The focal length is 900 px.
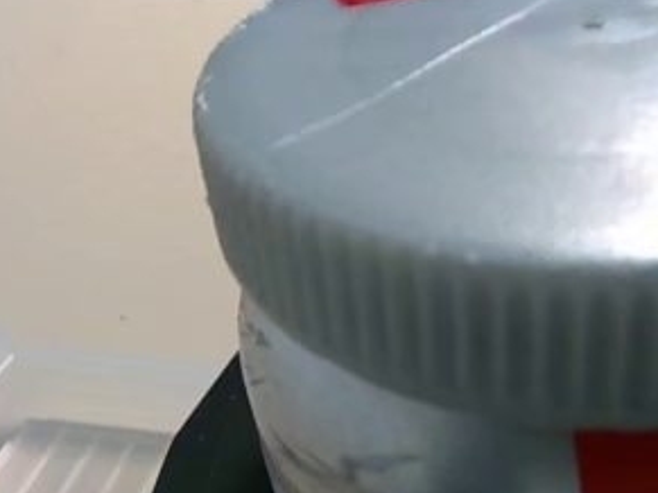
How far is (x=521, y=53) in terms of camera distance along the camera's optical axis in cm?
6.6

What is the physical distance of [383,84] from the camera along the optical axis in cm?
6.6

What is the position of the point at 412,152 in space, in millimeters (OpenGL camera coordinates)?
(6, 6, -58)

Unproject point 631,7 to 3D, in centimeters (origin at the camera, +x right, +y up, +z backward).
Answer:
(2.5, 2.0, -7.1)

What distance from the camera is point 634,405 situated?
0.052 meters

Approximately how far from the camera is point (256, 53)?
7.3cm

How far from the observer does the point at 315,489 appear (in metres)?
0.069

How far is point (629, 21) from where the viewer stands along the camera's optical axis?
0.226ft

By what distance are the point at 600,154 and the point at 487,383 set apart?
16 mm

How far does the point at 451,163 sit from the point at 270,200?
0.039 feet

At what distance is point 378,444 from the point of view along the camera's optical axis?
0.063 m

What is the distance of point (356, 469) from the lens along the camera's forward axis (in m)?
0.065

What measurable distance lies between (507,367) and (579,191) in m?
0.012

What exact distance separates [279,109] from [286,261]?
1.2cm

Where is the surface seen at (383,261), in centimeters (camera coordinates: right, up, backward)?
(0.3, -0.1, -5.3)

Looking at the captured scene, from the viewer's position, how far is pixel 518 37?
0.225 ft
